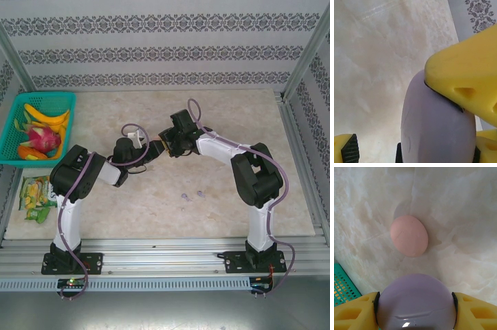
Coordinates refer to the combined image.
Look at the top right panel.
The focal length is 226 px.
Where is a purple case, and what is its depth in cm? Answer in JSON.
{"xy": [437, 142], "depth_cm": 6.8}
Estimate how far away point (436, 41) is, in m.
0.411
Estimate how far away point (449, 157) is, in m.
0.068
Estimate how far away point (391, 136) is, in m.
0.197
